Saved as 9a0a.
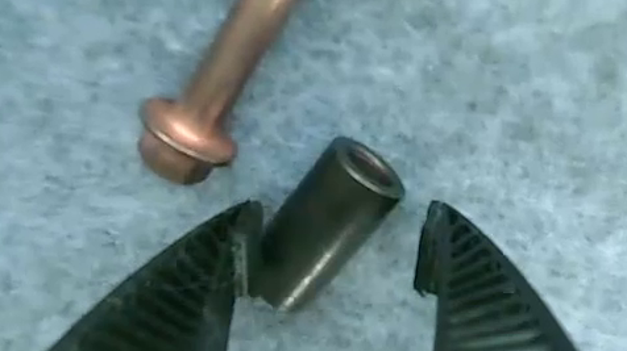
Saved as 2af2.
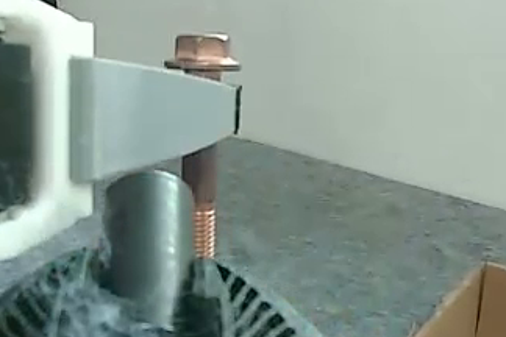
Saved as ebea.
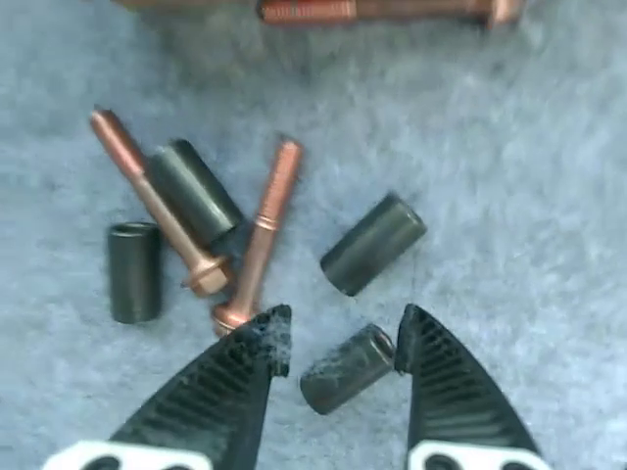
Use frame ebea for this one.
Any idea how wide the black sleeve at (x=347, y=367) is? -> From the image, the width of the black sleeve at (x=347, y=367) is estimated at 0.7 inches.
